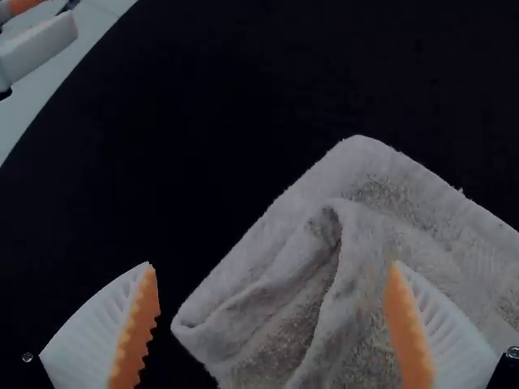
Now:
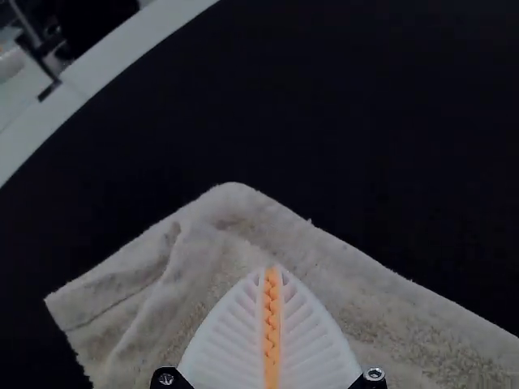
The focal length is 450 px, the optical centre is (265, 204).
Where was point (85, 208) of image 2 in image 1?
[141, 152]
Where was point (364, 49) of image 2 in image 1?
out of view
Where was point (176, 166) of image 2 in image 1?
[250, 101]
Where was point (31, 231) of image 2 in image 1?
[74, 182]
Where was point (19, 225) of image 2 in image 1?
[58, 176]
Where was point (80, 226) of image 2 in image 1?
[139, 175]
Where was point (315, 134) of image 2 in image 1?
[410, 71]
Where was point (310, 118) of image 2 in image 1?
[401, 51]
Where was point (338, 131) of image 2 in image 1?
[435, 69]
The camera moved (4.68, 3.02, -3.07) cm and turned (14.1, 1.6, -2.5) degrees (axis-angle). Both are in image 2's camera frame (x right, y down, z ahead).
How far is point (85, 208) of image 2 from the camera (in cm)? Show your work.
Match in image 1: (141, 152)
Lens distortion: too large to triangulate
Depth by eye ≈ 32.3 cm
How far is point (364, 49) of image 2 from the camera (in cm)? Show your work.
Match in image 1: out of view, so can't triangulate
Depth by eye ≈ 32.8 cm
